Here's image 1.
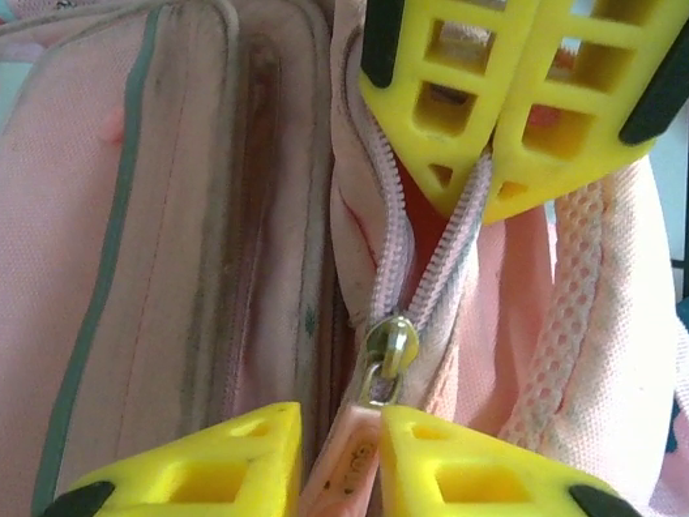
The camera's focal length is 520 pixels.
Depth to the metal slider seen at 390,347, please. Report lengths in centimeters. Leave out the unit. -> 9.7
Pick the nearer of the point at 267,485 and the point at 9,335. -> point at 267,485
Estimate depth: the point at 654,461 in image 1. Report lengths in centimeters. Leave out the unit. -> 10.3
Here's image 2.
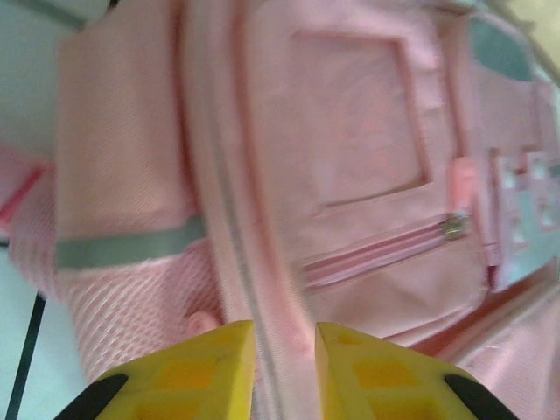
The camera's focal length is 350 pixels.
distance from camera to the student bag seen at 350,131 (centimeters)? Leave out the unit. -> 15.3
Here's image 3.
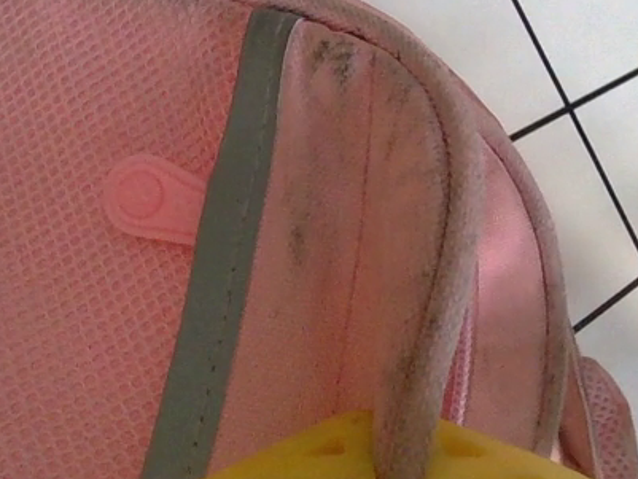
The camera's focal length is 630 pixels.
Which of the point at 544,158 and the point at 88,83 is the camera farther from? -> point at 544,158
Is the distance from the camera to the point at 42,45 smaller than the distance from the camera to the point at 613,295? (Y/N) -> Y.
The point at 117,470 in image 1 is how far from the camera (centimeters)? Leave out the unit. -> 6.7
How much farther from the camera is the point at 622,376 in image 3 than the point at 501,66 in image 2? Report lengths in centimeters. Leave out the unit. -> 8.9
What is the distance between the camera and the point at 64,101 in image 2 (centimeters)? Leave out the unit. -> 11.1
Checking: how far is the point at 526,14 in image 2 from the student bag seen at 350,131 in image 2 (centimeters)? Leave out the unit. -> 40.2
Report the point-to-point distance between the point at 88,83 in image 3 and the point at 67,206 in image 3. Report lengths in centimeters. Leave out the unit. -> 3.2
